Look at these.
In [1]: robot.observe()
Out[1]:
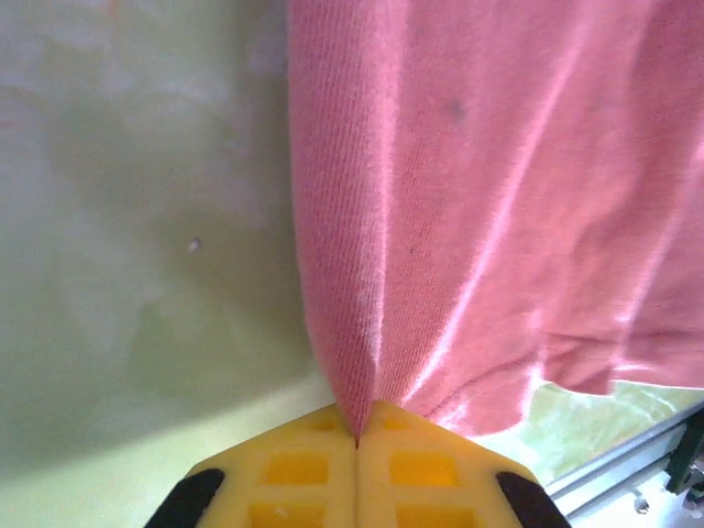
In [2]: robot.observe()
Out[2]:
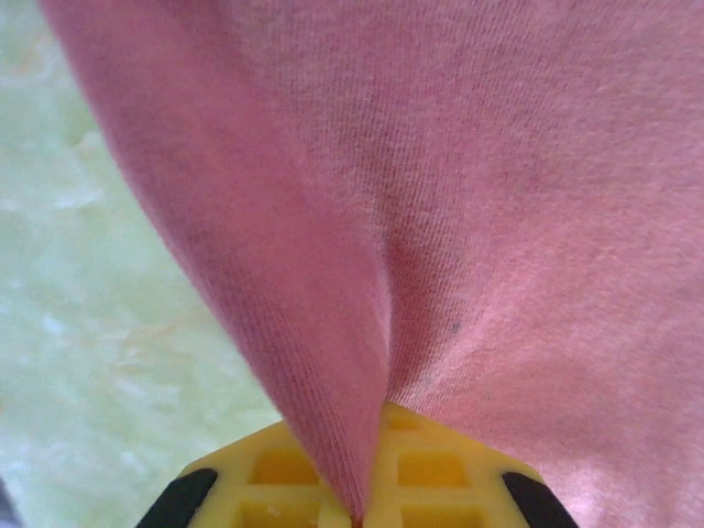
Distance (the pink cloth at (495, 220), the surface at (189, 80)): 3.5 inches
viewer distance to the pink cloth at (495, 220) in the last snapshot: 4.5 inches
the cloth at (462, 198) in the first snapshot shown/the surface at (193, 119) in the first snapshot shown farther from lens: The cloth at (462, 198) in the first snapshot shown
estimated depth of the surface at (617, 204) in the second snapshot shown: 4.3 inches
